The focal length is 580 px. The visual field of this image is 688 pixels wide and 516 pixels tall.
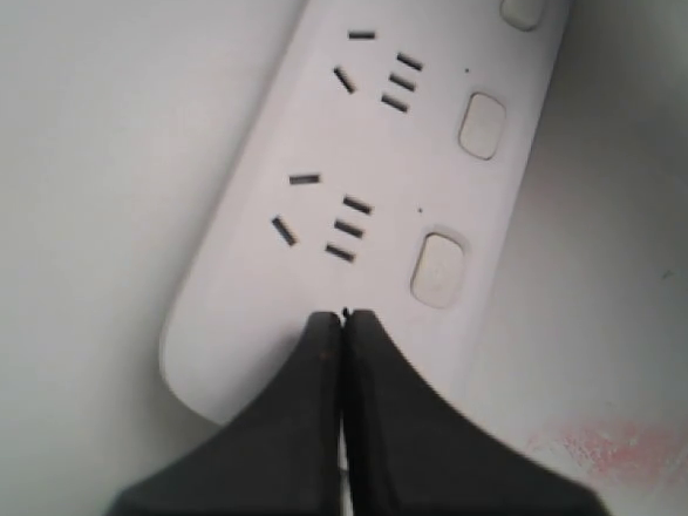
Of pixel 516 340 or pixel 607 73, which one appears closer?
pixel 516 340

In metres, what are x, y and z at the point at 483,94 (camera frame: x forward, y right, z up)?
(0.164, 0.040, 0.047)

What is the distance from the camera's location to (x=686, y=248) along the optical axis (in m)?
0.209

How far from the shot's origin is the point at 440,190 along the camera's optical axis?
0.155 meters

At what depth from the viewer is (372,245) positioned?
14.6 centimetres

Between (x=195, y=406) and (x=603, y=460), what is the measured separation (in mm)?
129

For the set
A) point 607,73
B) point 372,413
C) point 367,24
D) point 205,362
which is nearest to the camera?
point 372,413

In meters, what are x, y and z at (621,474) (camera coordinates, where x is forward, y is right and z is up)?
(0.186, 0.086, -0.067)

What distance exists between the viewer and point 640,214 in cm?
20.4

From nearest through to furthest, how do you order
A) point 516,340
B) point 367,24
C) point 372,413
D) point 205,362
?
1. point 372,413
2. point 205,362
3. point 367,24
4. point 516,340

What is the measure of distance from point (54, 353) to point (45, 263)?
0.022 metres

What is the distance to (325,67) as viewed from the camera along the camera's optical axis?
14.9 centimetres

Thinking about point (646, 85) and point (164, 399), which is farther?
point (646, 85)

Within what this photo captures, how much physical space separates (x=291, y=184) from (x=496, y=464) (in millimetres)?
92

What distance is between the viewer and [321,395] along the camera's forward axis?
0.084 meters

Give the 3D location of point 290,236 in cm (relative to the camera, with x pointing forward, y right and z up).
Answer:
(14.0, -1.3, 0.5)

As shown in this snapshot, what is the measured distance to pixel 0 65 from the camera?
0.141 meters

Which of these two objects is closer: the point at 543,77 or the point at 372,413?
the point at 372,413

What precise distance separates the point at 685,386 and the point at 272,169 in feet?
0.518

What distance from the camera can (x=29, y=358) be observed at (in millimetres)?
136

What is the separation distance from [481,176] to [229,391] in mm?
87

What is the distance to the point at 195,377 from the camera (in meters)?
0.129

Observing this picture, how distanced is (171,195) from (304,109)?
42mm
